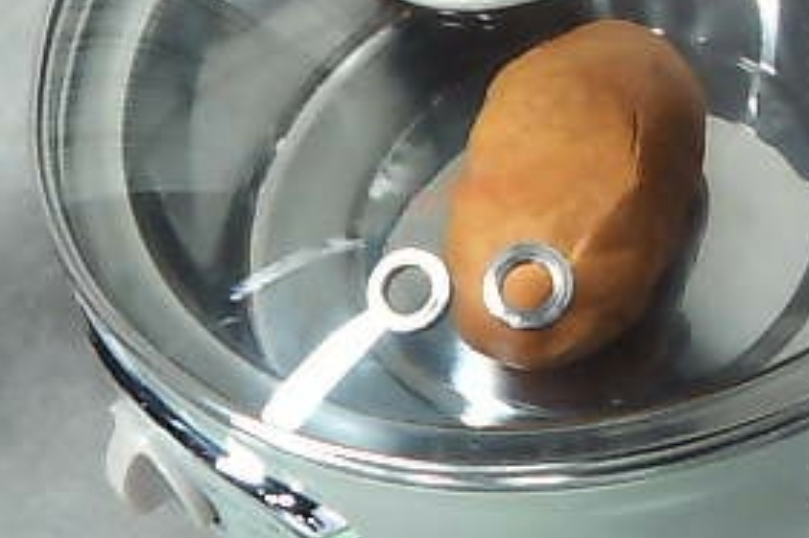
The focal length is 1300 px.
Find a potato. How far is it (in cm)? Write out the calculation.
Location: (582, 185)
Edge pixels: (506, 367), (646, 29)
Apparent size = √((646 − 506)² + (367 − 29)²) = 366 px
Real size ≈ 9.0 cm
Distance from the camera = focal length × real size ÷ apparent size = 1300 × 9.0 ÷ 366 = 32.0 cm
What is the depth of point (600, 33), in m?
0.33
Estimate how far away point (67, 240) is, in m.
0.30
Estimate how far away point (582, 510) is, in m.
0.24
